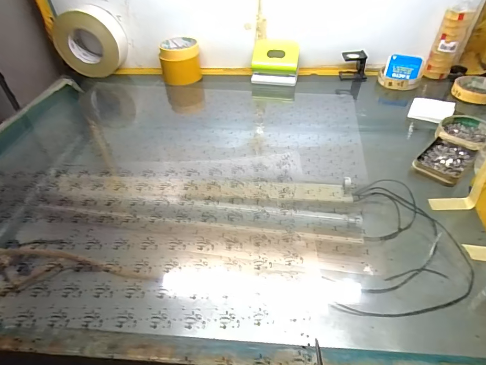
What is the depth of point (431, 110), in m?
0.556
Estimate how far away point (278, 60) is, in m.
0.639
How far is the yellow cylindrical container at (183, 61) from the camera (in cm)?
68.9
